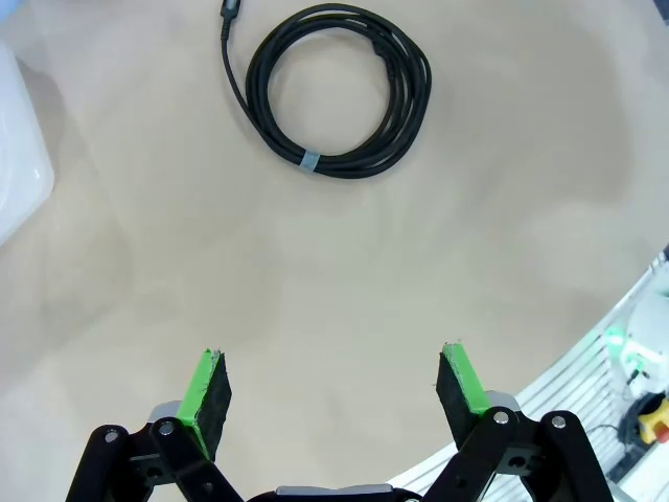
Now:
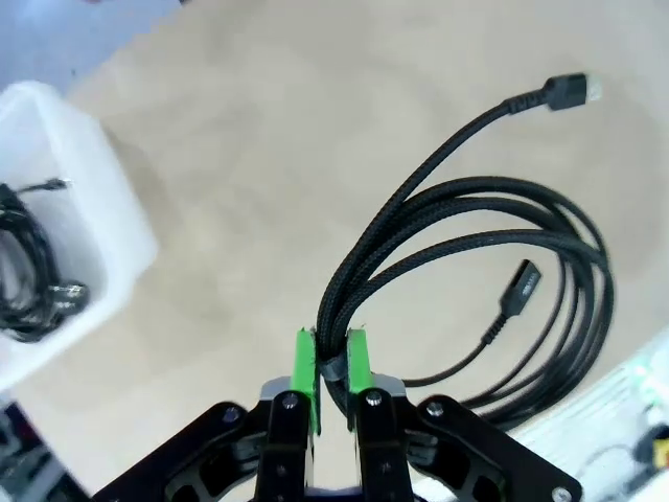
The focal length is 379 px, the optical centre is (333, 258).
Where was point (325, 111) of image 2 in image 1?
[250, 19]
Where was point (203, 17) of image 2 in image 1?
out of view
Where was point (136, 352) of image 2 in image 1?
[29, 324]
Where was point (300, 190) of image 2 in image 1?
[219, 101]
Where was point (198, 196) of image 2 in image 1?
[102, 117]
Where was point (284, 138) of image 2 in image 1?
[203, 47]
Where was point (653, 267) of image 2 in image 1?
[627, 200]
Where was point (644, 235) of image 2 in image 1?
[612, 165]
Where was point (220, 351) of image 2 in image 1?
[123, 314]
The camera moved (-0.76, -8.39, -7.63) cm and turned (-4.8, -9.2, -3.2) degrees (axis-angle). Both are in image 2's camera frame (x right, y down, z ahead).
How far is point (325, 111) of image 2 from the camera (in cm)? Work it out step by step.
Same point in image 1: (250, 19)
Lens distortion: too large to triangulate
Depth by eye ~ 32.3 cm
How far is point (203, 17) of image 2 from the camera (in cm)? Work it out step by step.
Same point in image 1: out of view, so can't triangulate
Depth by eye ~ 30.1 cm
